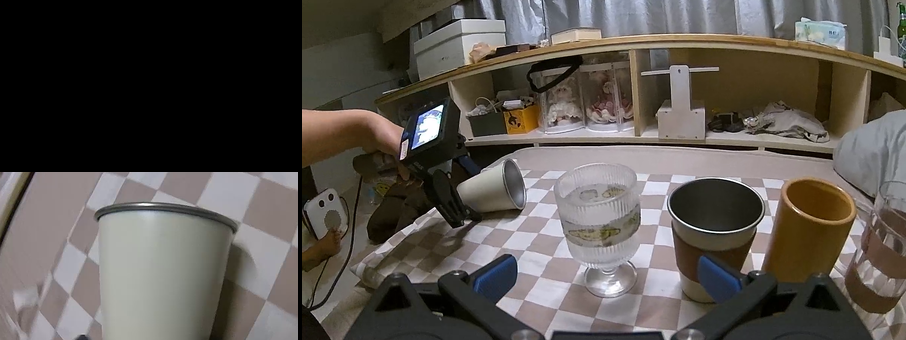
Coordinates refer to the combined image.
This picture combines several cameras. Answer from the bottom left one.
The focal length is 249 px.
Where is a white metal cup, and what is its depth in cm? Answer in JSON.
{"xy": [161, 305], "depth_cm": 10.7}
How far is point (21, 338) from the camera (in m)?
0.272
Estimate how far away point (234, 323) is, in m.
0.151
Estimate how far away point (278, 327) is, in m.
0.136
